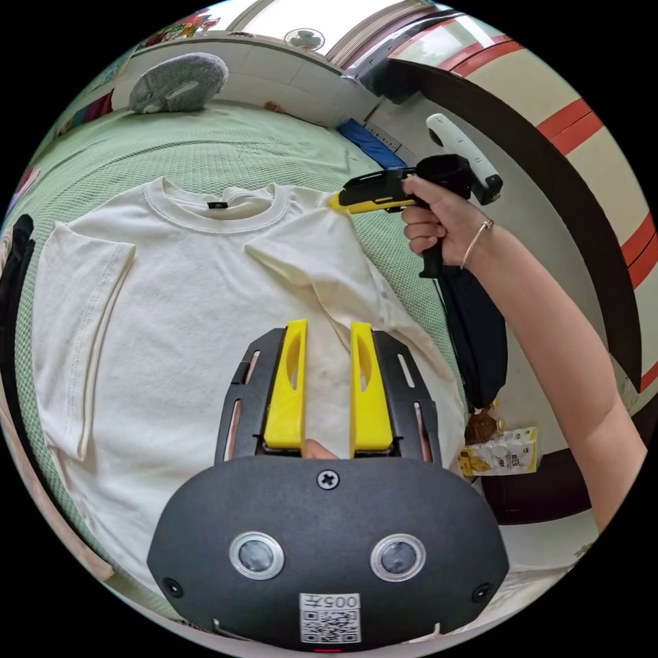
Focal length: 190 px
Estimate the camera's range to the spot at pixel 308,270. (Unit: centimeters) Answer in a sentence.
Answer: In camera coordinates, the spot at pixel 308,270 has a depth of 19.9 cm.
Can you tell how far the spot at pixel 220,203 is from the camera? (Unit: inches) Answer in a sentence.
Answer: The camera is separated from the spot at pixel 220,203 by 7.0 in.
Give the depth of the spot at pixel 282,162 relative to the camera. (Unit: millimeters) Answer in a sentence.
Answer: Seen from the camera, the spot at pixel 282,162 lies at a depth of 312 mm.
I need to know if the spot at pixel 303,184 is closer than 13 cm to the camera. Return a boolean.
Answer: False
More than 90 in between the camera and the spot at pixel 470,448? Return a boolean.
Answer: False
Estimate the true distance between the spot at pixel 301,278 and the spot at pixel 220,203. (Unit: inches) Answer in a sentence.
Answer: Taking depth into account, the spot at pixel 301,278 and the spot at pixel 220,203 are 5.6 in apart.
